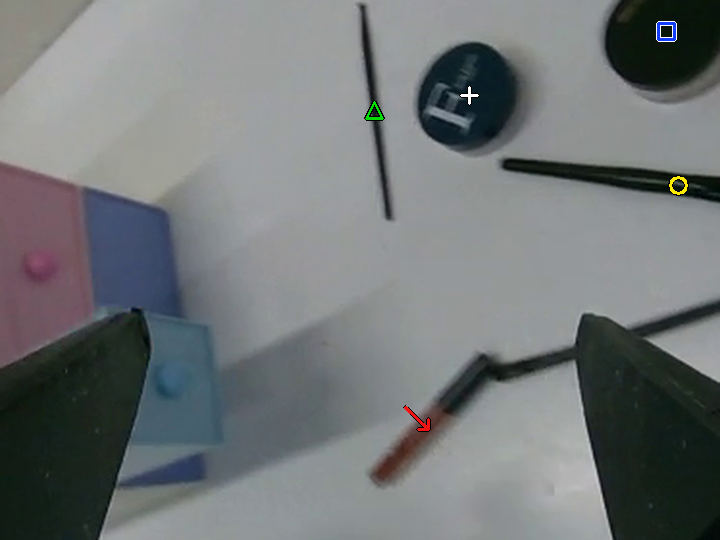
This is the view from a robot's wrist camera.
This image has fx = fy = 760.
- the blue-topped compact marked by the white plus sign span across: 62 millimetres
